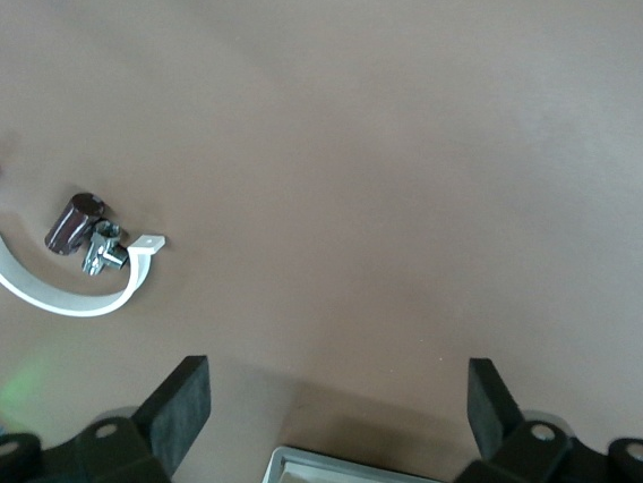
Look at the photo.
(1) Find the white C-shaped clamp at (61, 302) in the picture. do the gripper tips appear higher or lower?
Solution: lower
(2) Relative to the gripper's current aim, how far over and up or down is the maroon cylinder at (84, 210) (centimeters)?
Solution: left: 25.2, then up: 4.6
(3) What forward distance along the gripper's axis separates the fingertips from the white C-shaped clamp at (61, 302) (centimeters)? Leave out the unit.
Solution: 29.8
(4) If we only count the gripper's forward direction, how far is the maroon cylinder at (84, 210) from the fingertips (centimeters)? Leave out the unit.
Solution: 24.5
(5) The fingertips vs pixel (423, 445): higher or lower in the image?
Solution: higher
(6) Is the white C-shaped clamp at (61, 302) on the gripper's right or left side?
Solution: left
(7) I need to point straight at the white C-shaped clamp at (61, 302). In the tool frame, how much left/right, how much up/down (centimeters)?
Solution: left: 31.6, then down: 5.7
